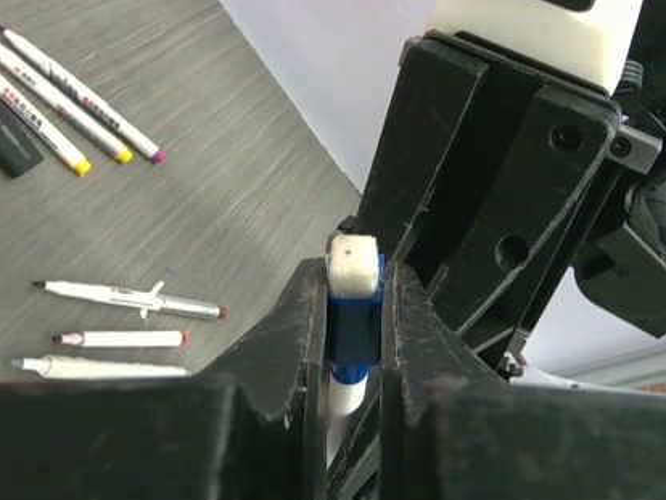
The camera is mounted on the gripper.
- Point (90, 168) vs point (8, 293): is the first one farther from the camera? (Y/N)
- Y.
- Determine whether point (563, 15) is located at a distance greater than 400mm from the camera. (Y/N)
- N.
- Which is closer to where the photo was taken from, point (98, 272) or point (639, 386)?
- Point (98, 272).
